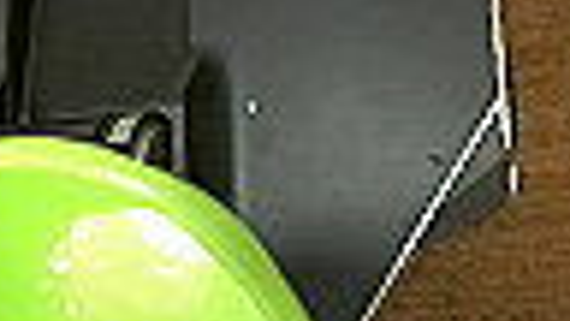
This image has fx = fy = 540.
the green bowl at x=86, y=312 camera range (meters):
0.161
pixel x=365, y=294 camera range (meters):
0.388
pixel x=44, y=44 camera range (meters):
0.519
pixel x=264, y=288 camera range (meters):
0.113
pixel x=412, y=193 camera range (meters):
0.396
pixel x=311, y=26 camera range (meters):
0.425
